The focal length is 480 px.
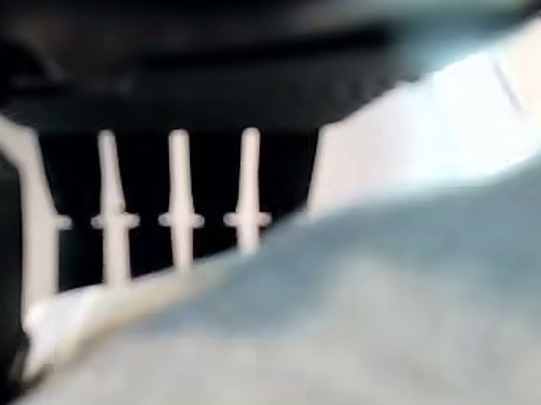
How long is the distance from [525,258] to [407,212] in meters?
0.019

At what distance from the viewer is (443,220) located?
0.087 metres

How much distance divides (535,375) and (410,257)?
0.024 meters

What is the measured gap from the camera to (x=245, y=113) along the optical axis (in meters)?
0.076

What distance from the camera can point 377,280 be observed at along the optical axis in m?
0.079

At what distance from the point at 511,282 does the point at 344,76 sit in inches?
1.59

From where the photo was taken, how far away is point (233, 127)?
8.0cm

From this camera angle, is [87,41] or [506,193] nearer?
[87,41]

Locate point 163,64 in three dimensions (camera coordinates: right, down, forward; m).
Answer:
(-0.014, -0.018, 0.060)

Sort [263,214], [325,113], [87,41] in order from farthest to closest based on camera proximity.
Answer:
[263,214]
[325,113]
[87,41]

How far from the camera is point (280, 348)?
70mm

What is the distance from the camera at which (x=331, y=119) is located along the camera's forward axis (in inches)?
3.17

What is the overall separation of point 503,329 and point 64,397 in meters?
0.064

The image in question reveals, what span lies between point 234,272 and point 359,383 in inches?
1.17

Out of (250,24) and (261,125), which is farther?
(261,125)

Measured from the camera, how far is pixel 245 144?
0.351ft

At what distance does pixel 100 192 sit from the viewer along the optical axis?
10.6 cm

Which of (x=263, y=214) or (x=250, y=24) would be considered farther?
(x=263, y=214)

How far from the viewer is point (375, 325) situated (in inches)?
2.88

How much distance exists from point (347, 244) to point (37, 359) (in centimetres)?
5.9

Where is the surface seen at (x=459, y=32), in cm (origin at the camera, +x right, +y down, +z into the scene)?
(2.2, -2.0, 6.3)

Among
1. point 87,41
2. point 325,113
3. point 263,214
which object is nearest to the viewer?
point 87,41

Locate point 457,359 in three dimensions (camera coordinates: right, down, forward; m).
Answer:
(0.025, 0.022, 0.069)
